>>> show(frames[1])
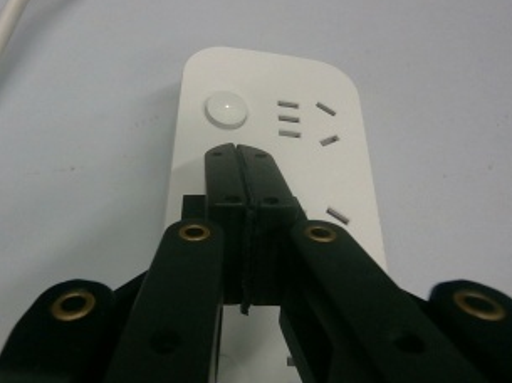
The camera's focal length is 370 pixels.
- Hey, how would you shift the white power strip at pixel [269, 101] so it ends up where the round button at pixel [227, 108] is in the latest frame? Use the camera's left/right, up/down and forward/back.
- Left by 0.6 inches / down by 0.2 inches / back by 0.2 inches.
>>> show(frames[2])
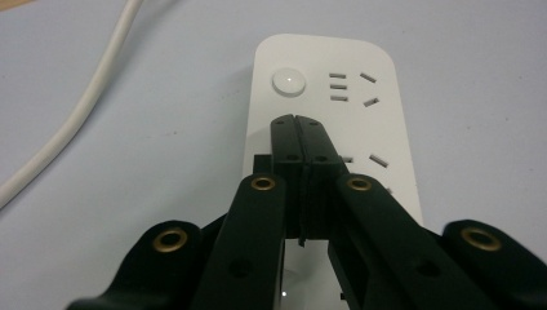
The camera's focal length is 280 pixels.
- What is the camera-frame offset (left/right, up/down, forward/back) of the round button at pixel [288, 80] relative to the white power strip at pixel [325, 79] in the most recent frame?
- Left by 0.7 inches / down by 0.1 inches / back by 0.1 inches.
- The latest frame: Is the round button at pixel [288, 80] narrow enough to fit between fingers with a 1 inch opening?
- Yes.
